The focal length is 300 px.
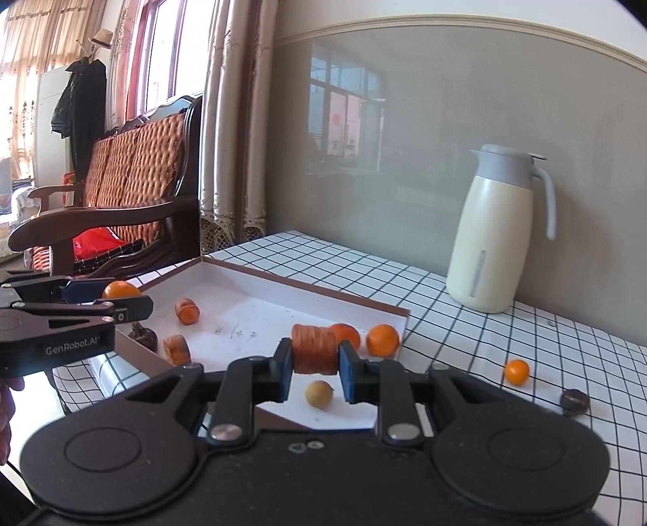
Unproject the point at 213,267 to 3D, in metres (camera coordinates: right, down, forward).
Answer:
(-0.164, -0.012, 0.462)

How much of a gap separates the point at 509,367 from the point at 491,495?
0.337 m

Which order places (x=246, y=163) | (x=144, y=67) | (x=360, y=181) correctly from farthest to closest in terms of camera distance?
1. (x=144, y=67)
2. (x=246, y=163)
3. (x=360, y=181)

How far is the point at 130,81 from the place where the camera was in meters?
1.400

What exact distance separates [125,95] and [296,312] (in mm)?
2000

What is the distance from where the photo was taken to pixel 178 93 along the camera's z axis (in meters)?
1.224

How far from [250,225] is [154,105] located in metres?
1.471

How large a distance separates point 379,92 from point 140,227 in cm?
89.0

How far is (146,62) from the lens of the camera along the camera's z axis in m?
1.408

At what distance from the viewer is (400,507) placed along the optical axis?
0.037m

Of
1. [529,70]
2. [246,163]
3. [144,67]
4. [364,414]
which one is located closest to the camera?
[364,414]

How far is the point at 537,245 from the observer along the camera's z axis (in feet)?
1.518

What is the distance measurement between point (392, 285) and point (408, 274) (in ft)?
0.229

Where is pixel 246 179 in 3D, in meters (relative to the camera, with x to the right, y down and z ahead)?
(-0.184, -0.252, 0.754)

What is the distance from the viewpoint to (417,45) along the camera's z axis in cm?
48.0

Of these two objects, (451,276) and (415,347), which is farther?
(451,276)

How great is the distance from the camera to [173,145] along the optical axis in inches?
32.87

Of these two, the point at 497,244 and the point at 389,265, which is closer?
the point at 497,244

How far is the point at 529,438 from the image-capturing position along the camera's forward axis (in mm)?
46

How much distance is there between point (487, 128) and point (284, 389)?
59.2 cm

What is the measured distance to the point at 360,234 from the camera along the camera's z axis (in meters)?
0.702

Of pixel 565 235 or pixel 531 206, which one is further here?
pixel 565 235

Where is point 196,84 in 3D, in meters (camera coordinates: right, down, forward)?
(-0.556, -0.882, 1.118)
